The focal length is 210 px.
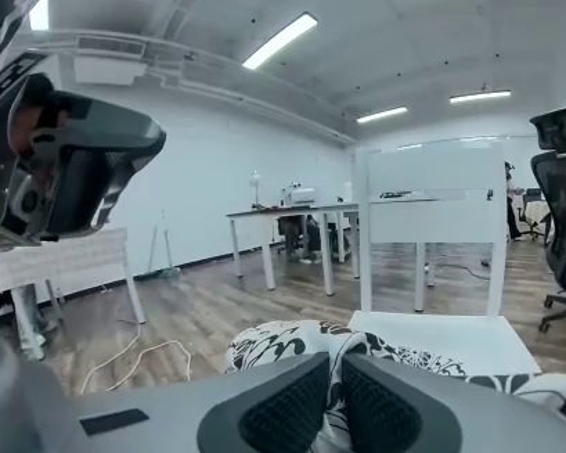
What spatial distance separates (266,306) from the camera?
1.600m

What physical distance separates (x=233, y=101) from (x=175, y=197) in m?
1.860

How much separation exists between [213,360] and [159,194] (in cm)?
300.4

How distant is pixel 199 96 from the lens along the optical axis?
138.16 inches

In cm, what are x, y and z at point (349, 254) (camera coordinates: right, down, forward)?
(95.6, 40.2, 290.7)

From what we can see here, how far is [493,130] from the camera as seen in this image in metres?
3.063

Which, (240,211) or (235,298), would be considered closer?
(235,298)

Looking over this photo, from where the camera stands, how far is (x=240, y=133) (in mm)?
4018

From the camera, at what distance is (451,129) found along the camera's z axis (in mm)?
3785

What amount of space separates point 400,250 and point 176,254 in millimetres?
3615

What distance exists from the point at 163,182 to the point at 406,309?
367.5 cm

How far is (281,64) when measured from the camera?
3643 mm

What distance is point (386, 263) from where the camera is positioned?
229.0 cm

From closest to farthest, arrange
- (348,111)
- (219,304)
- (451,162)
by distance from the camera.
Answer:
1. (451,162)
2. (219,304)
3. (348,111)

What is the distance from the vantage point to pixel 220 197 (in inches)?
151.73

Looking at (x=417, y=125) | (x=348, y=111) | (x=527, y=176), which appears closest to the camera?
(x=527, y=176)

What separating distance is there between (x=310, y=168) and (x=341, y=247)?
2933 mm

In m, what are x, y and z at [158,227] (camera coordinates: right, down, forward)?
(-1.969, -0.005, 3.235)

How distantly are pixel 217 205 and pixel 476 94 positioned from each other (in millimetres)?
5281

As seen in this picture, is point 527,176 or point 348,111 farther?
point 348,111

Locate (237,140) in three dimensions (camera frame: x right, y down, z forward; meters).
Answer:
(-0.912, -1.635, 4.003)

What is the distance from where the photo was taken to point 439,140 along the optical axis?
4.046 metres

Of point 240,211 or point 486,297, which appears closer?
point 486,297
